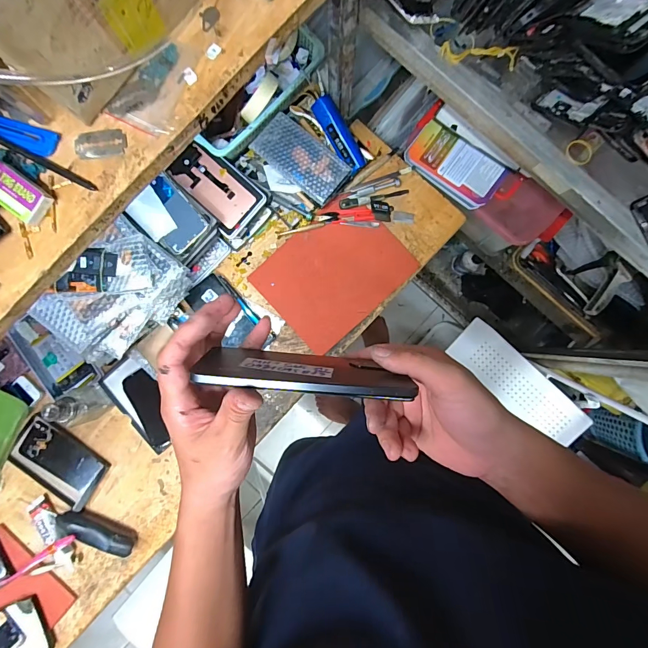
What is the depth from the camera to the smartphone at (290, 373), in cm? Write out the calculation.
Edge pixels: (192, 366), (417, 386)
Physical size parallel to the image plane ≈ 17.8 cm
Size in the image = √((417 − 192)² + (386 − 366)²) = 226 px
Focal length ≈ 370 px
Distance = focal length × physical size ÷ size in the image = 370 × 17.8 ÷ 226 = 29.1 cm
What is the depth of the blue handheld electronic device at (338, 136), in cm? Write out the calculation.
Edge pixels: (318, 97), (359, 170)
Physical size parallel to the image plane ≈ 14.7 cm
Size in the image = √((359 − 318)² + (170 − 97)²) = 84 px
Distance = focal length × physical size ÷ size in the image = 370 × 14.7 ÷ 84 = 64.8 cm
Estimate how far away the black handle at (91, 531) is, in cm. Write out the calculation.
Edge pixels: (56, 517), (135, 545)
Physical size parallel to the image plane ≈ 15.2 cm
Size in the image = √((135 − 56)² + (545 − 517)²) = 84 px
Distance = focal length × physical size ÷ size in the image = 370 × 15.2 ÷ 84 = 67.0 cm
